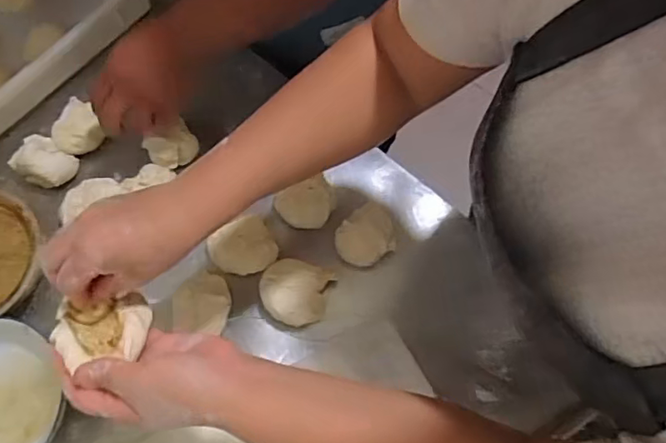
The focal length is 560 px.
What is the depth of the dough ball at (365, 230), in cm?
58.1
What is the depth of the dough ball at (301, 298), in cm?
57.1
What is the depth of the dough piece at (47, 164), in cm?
63.7
